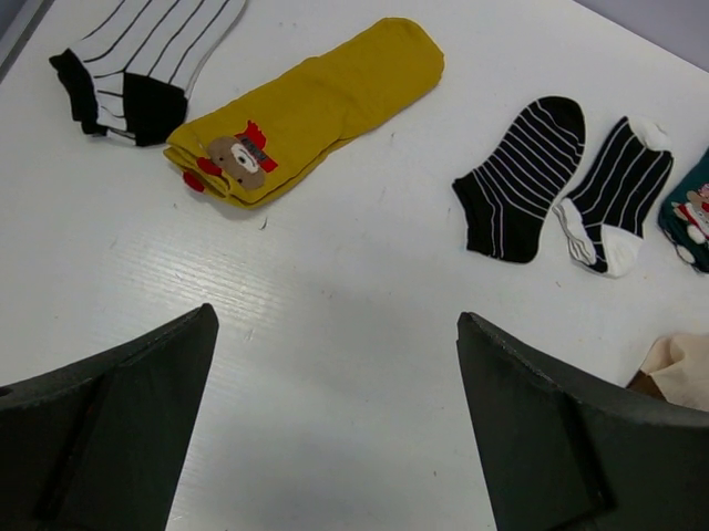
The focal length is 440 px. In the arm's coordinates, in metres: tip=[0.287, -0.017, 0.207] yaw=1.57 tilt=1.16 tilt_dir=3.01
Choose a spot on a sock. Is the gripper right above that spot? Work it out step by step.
Sock: pixel (507, 194)
Where the gripper would land: (276, 353)
Offset right in the picture ≈ 0.208 m
Offset up in the picture ≈ 0.153 m
Picture right, in the arm's axes = (cos(yaw), sin(yaw)) = (cos(1.57), sin(1.57)) = (0.001, 1.000)
Picture up, in the arm's axes = (-sin(yaw), cos(yaw)) = (-1.000, 0.001)
Move = offset right × picture right + offset up × picture up = 0.208 × (0.001, 1.000) + 0.153 × (-1.000, 0.001) = (-0.153, 0.208) m
Goal = tip + move = (0.287, -0.017) + (-0.153, 0.208) = (0.134, 0.191) m
Length of the move = √((-0.153)² + 0.208²) = 0.258 m
Lined up (within 0.02 m)? 0.258 ≥ 0.02, so no
